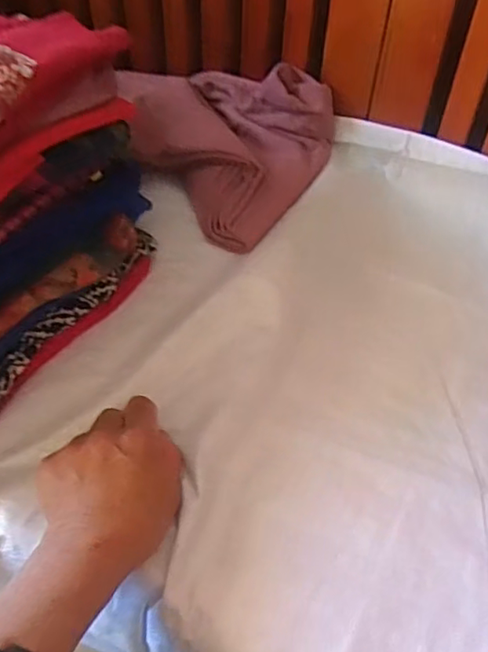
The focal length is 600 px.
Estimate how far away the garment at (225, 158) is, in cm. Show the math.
Opposite edges: (132, 144), (333, 144)
Actual size ≈ 19.7 cm
Size in pixels = 333 − 132 = 201 px
Distance from the camera = focal length × actual size / size in pixels = 600 × 19.7 / 201 = 58.8 cm
